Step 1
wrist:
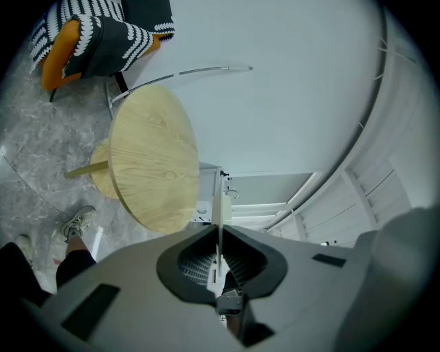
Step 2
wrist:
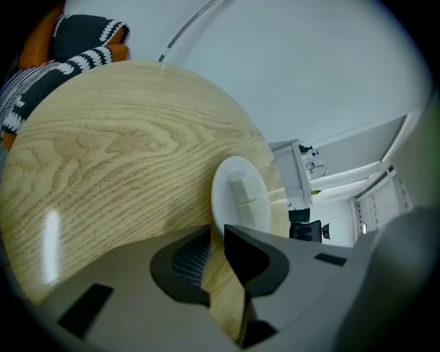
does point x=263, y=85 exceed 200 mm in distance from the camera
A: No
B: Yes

B

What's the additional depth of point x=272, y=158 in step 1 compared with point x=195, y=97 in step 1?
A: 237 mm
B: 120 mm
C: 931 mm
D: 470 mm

D

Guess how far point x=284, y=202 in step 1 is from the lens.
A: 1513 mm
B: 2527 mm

B

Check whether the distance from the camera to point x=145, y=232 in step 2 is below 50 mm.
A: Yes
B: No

B

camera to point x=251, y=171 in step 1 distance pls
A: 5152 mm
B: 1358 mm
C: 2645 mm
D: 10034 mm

B

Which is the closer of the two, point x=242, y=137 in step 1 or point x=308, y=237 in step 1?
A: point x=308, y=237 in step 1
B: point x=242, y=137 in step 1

B

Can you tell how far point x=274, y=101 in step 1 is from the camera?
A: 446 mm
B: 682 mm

B

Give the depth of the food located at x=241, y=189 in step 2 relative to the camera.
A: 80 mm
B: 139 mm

B

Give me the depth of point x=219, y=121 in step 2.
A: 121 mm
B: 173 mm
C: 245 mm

B

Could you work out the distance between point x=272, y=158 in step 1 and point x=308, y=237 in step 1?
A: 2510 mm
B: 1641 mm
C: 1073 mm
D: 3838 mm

A

